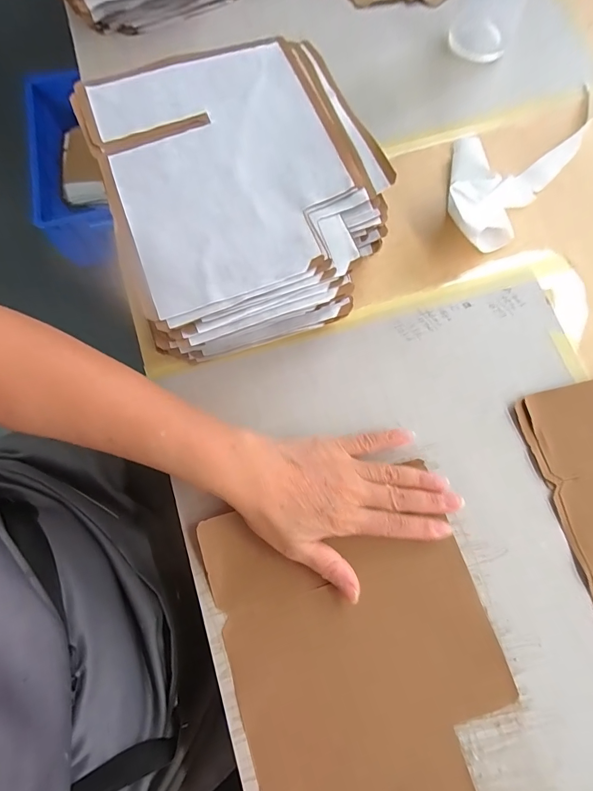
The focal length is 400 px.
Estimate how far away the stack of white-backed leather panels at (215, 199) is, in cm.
36.1
